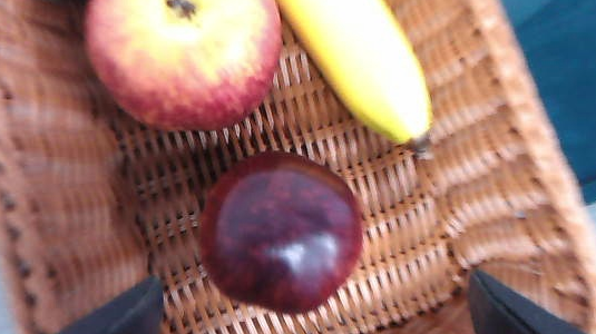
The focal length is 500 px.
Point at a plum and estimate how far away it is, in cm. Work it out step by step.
Position in the image: (282, 231)
Opposite edges: (203, 211), (360, 253)
Apparent span = √((360 - 203)² + (253 - 211)²) = 163 px
Physical span ≈ 5.9 cm
Distance from the camera = focal length · physical span / apparent span = 500 · 5.9 / 163 = 18.1 cm
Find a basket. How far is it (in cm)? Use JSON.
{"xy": [510, 188], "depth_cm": 20.3}
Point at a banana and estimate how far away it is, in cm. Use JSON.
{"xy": [326, 5], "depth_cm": 20.2}
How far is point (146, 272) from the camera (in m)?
0.212
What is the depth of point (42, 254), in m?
0.163
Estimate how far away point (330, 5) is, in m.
0.202
